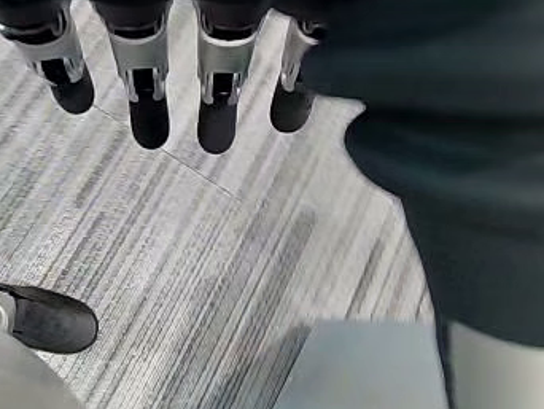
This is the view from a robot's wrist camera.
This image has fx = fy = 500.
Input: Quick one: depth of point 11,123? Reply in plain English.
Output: Point 11,123 sits 54.0 centimeters from the camera.
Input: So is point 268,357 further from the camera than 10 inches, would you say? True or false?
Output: True
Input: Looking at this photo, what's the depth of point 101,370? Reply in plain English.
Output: The distance from the camera to point 101,370 is 53.2 centimeters.
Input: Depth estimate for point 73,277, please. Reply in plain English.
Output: In this image, the depth of point 73,277 is roughly 53.7 centimeters.
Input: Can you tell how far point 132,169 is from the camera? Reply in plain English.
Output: The camera sees point 132,169 at a depth of 58.4 centimeters.
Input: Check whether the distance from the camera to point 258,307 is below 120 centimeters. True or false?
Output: True
